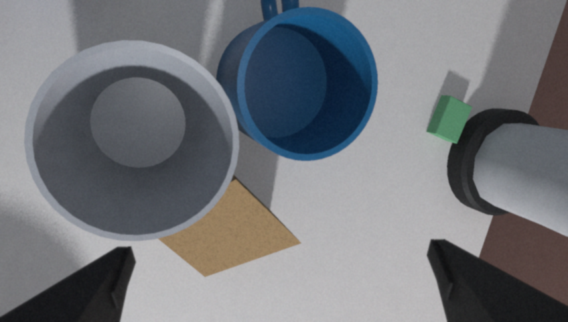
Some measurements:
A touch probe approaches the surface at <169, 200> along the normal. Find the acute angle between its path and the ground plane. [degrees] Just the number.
9

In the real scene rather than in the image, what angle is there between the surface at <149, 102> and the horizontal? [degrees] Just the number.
0

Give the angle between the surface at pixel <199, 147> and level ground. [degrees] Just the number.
81

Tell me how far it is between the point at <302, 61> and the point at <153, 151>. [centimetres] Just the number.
11.7

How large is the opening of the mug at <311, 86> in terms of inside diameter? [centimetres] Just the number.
7.5

